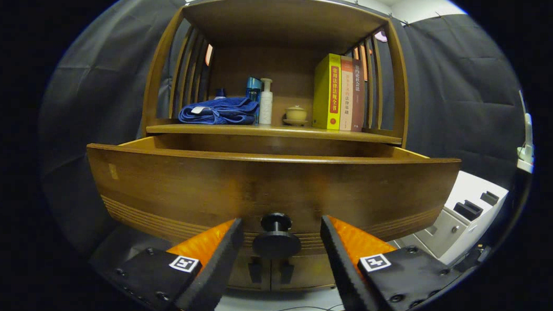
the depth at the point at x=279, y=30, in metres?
About 0.44 metres from the camera.
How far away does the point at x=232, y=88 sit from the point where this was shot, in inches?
The camera is 25 inches from the point at x=232, y=88.
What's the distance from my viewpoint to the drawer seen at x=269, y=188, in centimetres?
Around 15 centimetres.
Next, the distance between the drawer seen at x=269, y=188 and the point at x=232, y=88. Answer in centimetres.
It comes to 61 centimetres.
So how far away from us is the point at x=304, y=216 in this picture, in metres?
It's 0.16 metres away.
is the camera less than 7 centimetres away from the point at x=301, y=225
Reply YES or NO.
NO.
